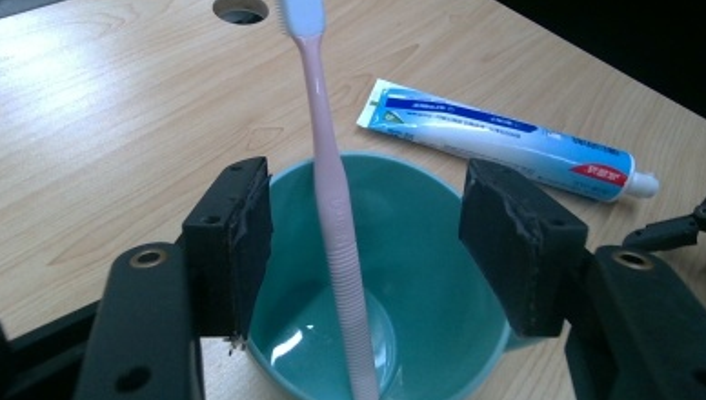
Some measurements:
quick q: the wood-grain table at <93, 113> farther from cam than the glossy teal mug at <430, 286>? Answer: yes
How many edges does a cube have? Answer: A cube has twelve edges.
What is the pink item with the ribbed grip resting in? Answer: A teal cup
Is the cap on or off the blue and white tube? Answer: The cap is on the tube.
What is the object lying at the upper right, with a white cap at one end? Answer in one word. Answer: Toothpaste
